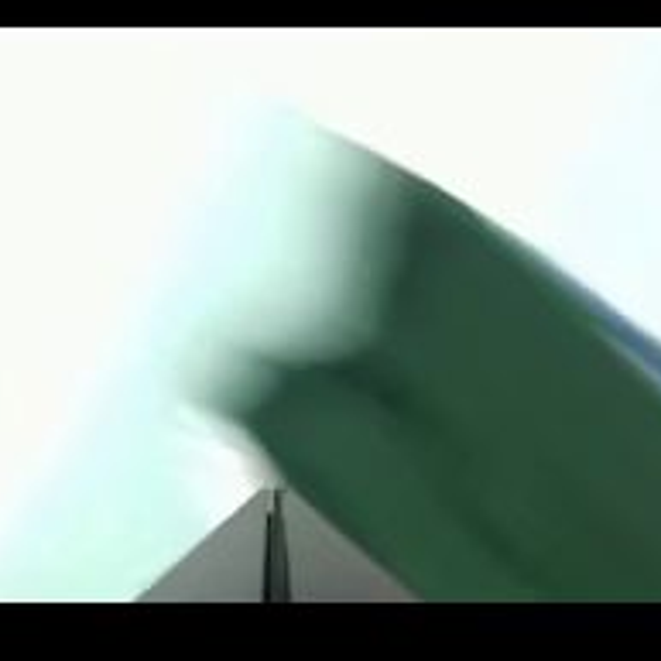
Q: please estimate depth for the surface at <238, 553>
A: about 15.1 cm
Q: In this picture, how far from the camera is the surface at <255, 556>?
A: about 15.4 cm
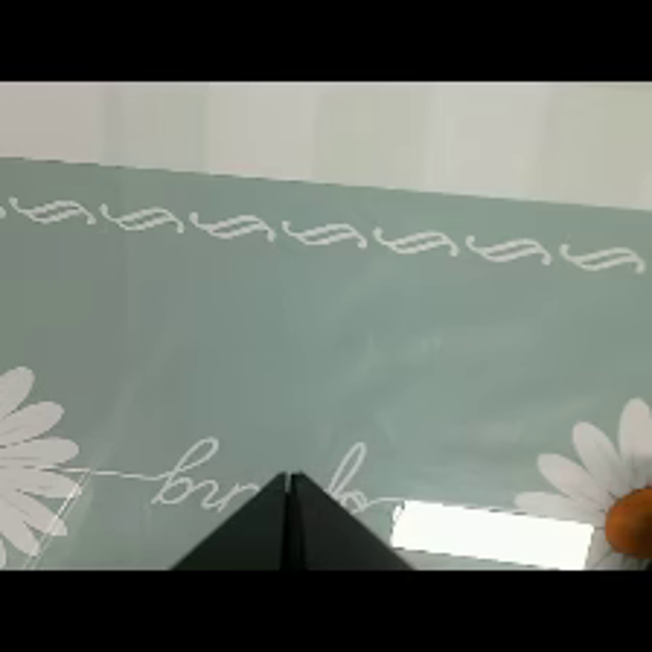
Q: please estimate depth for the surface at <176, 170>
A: about 26.3 cm
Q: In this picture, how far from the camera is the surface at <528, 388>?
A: about 28.7 cm
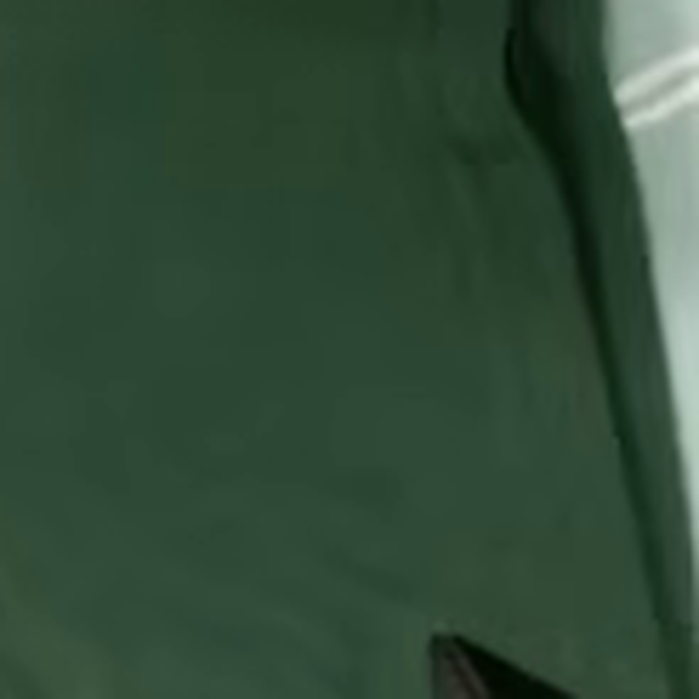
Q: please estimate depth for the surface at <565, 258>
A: about 20.9 cm
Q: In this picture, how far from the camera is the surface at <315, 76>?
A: about 21.8 cm
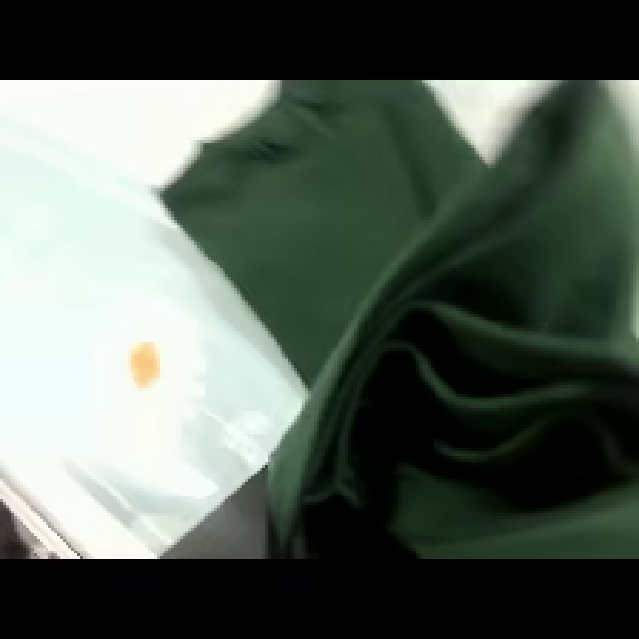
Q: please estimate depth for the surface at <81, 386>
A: about 59.1 cm
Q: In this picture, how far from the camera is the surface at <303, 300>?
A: about 46.9 cm
